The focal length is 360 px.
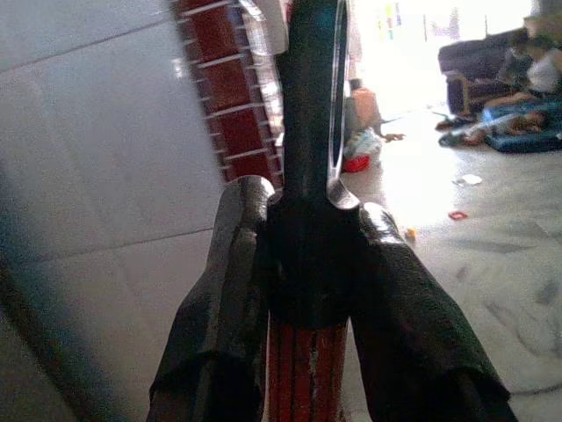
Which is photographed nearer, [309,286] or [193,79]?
[309,286]

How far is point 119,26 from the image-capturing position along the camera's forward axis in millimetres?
358

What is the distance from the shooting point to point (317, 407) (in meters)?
0.095

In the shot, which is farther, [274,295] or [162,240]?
[162,240]

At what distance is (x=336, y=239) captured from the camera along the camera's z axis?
0.075 metres

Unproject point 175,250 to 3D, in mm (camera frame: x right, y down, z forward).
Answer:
(-137, 51, 453)

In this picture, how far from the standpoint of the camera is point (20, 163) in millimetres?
436

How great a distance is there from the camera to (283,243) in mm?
77

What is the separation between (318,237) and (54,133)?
44.6cm

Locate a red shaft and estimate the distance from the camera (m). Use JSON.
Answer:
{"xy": [303, 370], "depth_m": 0.089}

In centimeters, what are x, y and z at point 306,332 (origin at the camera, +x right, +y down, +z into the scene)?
(0.5, 2.9, 8.3)

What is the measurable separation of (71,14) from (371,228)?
416mm

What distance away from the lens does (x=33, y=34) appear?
37.2cm

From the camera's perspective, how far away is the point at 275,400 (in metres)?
0.094

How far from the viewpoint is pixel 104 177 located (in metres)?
0.428

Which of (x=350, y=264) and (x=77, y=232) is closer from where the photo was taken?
(x=350, y=264)

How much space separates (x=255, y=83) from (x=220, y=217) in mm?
282

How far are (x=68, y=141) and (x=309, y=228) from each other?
0.436 meters
